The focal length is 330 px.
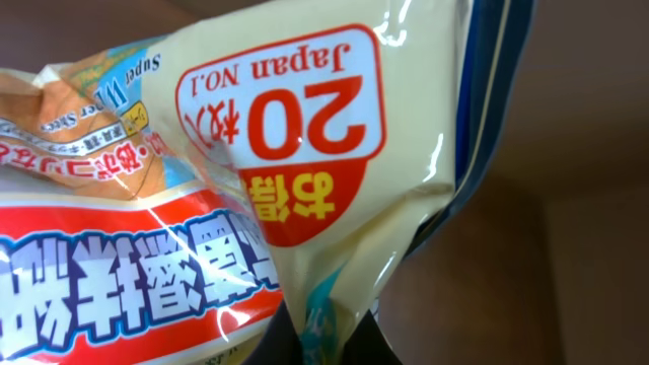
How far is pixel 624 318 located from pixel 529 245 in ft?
0.791

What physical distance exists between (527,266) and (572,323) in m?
0.173

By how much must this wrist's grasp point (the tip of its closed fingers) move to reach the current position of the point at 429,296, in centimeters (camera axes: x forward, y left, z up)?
(53.8, -20.0, -18.4)

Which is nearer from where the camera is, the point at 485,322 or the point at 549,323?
the point at 485,322

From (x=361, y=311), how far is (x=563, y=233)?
3.506ft

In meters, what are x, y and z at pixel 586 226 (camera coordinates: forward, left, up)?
(0.868, -0.694, -0.114)

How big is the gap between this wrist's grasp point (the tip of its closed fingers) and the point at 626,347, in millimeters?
1003

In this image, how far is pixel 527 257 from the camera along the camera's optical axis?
0.881 metres

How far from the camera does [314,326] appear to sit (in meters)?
0.073

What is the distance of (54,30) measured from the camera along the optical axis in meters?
0.418

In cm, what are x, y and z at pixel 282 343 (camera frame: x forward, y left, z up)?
(6.2, 0.8, -3.0)

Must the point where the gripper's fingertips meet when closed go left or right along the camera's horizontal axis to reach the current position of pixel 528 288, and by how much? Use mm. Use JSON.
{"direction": "right", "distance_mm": 522}

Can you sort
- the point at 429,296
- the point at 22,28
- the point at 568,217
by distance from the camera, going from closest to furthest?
1. the point at 22,28
2. the point at 429,296
3. the point at 568,217

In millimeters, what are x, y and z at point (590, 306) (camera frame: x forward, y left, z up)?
(813, -660, -307)

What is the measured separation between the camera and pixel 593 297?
0.809 metres

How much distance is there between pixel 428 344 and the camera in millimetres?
597

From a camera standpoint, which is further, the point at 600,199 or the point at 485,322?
the point at 600,199

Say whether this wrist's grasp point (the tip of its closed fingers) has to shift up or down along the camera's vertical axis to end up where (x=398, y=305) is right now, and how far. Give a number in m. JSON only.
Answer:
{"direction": "down", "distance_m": 0.183}

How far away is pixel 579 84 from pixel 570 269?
22.38 inches

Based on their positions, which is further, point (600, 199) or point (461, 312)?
point (600, 199)

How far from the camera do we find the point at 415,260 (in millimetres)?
644

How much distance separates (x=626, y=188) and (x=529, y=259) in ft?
0.943

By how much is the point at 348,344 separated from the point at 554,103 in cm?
67.5

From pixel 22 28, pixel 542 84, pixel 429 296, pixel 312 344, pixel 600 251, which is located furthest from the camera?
pixel 600 251

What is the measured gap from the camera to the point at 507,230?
86.9 centimetres

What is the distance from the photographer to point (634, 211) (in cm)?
80.5

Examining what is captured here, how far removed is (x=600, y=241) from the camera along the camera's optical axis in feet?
2.735
